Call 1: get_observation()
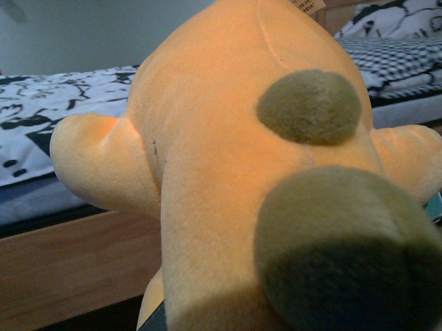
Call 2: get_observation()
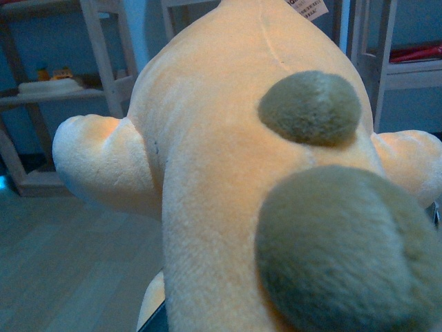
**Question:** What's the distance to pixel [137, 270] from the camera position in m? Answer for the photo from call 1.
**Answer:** 0.076

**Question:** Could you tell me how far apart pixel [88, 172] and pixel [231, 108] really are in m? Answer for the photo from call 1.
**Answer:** 0.071

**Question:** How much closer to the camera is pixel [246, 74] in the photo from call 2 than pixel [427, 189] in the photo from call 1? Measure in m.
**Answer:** 0.046

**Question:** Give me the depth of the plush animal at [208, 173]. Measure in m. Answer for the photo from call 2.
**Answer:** 0.065

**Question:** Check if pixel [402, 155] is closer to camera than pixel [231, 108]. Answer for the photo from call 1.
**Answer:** no

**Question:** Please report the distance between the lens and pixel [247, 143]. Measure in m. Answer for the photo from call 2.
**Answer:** 0.063

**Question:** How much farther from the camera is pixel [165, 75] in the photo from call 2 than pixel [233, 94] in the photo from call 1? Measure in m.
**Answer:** 0.030

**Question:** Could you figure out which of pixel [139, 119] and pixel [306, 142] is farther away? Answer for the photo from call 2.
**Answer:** pixel [139, 119]

